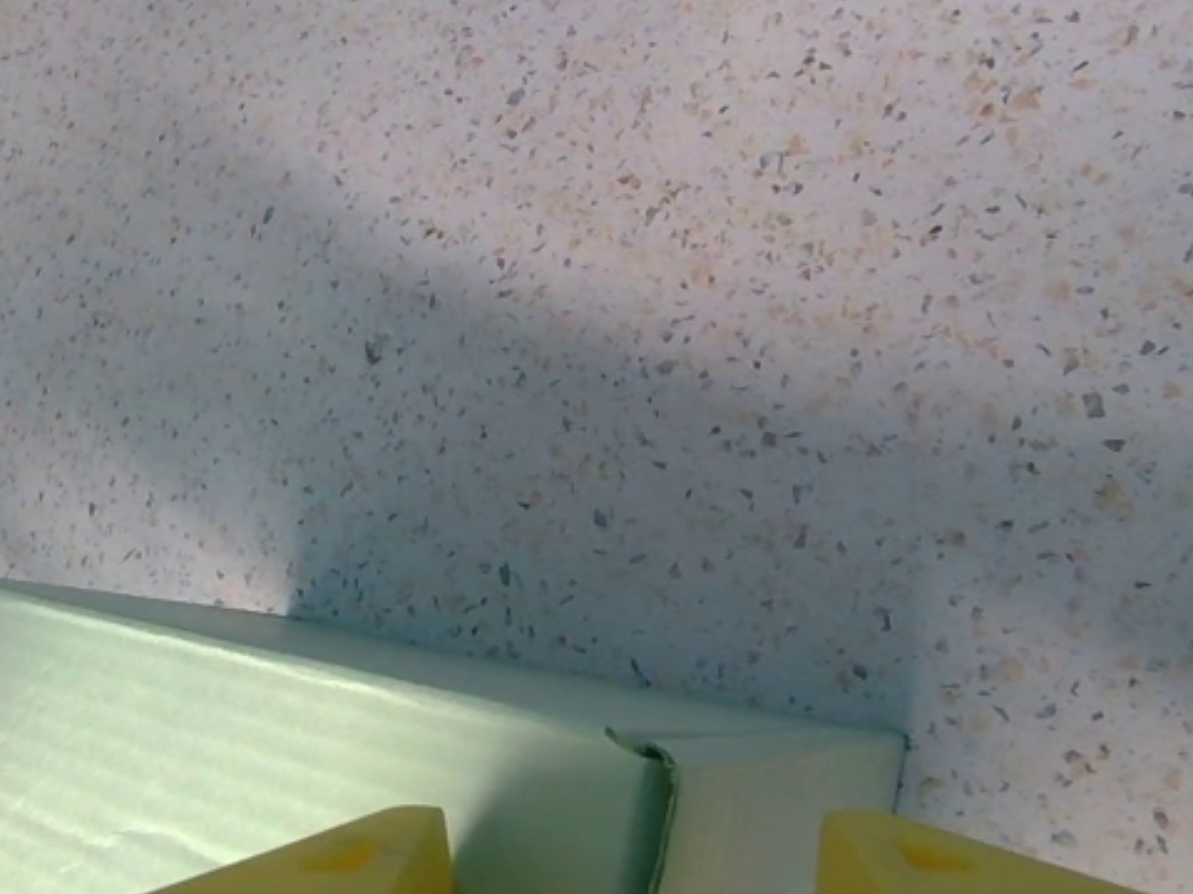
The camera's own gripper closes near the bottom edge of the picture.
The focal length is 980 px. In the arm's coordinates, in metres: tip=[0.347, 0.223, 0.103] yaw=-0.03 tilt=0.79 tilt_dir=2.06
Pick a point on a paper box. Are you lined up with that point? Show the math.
Paper box: at (55, 753)
Where the gripper would land, going straight down: (634, 857)
Offset right in the image ≈ -0.076 m
Offset up in the image ≈ 0.009 m
Image right, in the arm's axes = (cos(yaw), sin(yaw)) = (cos(-0.03), sin(-0.03)) = (1.000, -0.030)
Image up, in the arm's axes = (-sin(yaw), cos(yaw)) = (0.030, 1.000)
Move = offset right * image right + offset up * image up = -0.076 * (1.000, -0.030) + 0.009 * (0.030, 1.000) = (-0.076, 0.011) m
New position = tip + move = (0.347, 0.223) + (-0.076, 0.011) = (0.271, 0.234) m
Length of the move = sqrt((-0.076)^2 + 0.011^2) = 0.077 m
Lined up (within 0.02 m)? 0.077 >= 0.02, so no
